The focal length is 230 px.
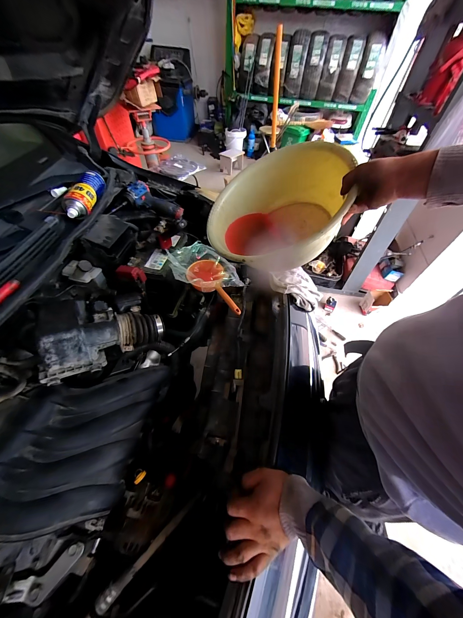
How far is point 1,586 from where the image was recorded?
1.194 feet

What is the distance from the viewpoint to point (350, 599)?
253mm

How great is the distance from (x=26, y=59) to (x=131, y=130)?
6.562 ft

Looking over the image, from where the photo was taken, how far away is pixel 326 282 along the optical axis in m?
1.731

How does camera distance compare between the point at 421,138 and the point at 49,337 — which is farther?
the point at 421,138

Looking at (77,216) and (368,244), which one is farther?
(368,244)

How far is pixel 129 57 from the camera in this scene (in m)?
0.638

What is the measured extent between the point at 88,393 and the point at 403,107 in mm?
2040

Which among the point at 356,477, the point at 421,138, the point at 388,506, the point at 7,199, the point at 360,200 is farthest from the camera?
the point at 421,138

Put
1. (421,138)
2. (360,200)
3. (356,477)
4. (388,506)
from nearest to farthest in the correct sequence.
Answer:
(388,506) → (356,477) → (360,200) → (421,138)

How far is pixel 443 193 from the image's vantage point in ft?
1.169

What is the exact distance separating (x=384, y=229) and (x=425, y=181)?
48.03 inches

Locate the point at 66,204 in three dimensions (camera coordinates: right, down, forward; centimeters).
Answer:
(-44.6, -28.1, 60.8)

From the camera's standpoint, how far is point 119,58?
0.630 m

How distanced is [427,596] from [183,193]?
107.0 centimetres

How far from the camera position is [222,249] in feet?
1.822

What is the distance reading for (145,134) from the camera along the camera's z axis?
74.90 inches

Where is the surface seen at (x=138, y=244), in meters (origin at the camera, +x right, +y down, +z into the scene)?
(-0.316, -0.218, 0.763)

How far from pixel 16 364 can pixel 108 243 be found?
1.276 ft

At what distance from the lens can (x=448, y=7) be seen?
100.4 centimetres

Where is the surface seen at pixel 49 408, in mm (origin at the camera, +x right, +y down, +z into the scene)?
(-362, 198, 447)

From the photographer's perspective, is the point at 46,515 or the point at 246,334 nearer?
the point at 46,515

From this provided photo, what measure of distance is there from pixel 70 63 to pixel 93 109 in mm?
198
